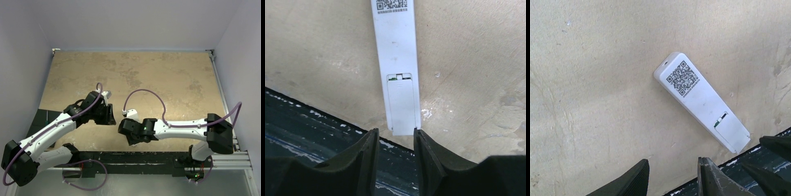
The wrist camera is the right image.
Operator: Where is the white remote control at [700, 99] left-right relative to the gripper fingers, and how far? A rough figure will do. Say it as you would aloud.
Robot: Right by twenty-two millimetres.
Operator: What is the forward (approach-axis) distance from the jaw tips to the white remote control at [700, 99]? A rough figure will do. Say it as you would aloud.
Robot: Ninety-six millimetres.
